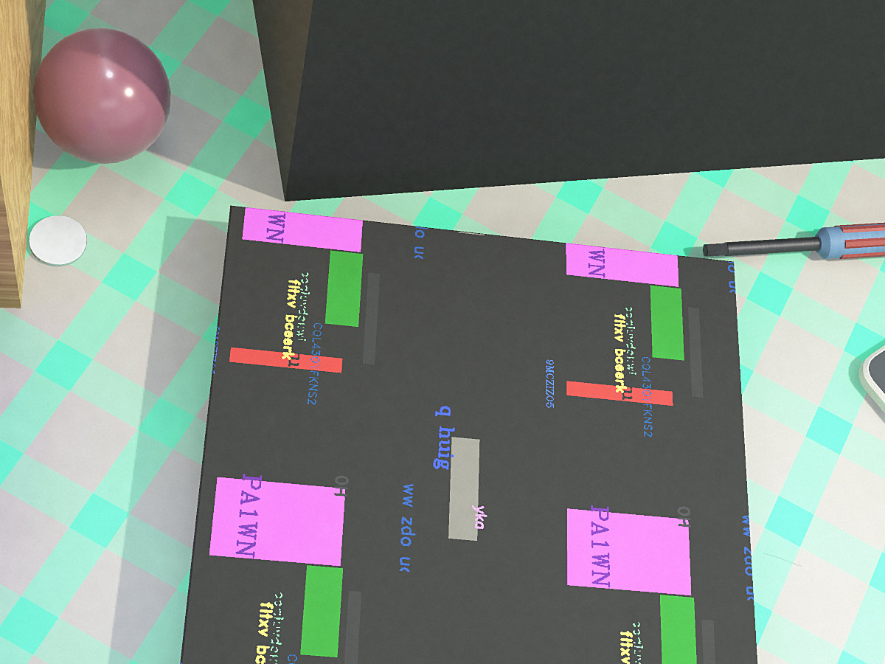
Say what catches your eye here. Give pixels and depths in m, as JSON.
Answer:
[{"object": "ball", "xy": [102, 95], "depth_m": 0.647}]

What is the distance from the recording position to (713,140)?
0.719 metres

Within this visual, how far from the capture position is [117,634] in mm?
602

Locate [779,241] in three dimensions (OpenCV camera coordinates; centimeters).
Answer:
(15.1, -4.1, 71.9)

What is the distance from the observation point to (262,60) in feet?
2.390

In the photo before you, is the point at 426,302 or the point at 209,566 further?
the point at 426,302

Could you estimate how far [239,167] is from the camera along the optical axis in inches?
27.69

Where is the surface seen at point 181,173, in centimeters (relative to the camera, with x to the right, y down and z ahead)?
(-11.4, -6.9, 69.7)

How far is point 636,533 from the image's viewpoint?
24.66 inches

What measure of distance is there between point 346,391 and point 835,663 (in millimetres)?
225

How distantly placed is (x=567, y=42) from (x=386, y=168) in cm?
10.5

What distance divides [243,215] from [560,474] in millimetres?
169

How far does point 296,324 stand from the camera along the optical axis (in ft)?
2.111

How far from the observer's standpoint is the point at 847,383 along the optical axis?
703 millimetres

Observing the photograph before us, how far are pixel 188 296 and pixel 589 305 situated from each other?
0.168 m

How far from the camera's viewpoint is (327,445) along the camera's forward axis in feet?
2.041

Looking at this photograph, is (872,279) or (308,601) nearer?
(308,601)

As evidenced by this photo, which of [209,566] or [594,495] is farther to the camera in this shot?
[594,495]
